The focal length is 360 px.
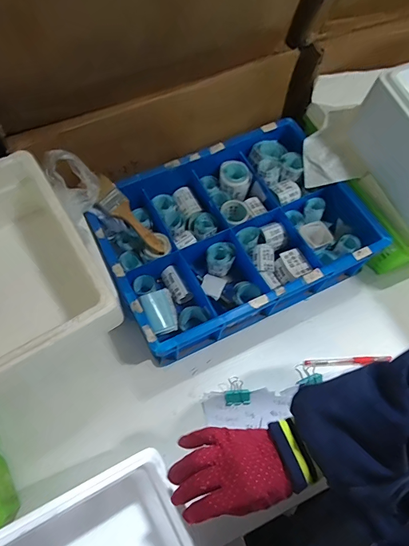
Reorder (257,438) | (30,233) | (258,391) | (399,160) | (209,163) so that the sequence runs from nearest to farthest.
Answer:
(257,438) < (30,233) < (258,391) < (399,160) < (209,163)

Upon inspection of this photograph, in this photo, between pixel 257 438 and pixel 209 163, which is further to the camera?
pixel 209 163

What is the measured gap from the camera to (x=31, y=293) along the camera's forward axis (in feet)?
1.667

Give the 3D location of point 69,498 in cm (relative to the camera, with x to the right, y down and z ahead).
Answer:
(-15.6, 26.0, 37.6)

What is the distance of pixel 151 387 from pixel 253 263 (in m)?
0.272

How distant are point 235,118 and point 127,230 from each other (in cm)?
28.3

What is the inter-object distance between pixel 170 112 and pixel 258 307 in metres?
0.377

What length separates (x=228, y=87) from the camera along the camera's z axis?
0.686 meters

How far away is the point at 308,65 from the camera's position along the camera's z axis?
2.323 feet

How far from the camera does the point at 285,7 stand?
25.06 inches

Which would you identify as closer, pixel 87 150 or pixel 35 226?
pixel 35 226

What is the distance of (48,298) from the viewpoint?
51.5 cm

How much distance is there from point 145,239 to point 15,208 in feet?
0.653

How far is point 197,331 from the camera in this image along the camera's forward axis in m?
0.541

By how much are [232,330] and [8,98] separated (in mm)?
461

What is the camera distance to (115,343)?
0.611 meters

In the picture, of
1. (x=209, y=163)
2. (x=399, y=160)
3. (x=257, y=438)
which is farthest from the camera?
(x=209, y=163)

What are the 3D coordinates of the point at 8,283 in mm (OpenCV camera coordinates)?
(-277, 17, 496)

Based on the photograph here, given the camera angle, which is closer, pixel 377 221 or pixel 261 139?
pixel 377 221

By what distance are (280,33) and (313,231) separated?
1.069 feet

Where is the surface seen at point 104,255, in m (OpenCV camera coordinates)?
(-0.161, -0.024, 0.578)

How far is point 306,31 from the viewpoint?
675mm

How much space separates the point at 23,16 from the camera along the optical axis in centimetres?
37.7
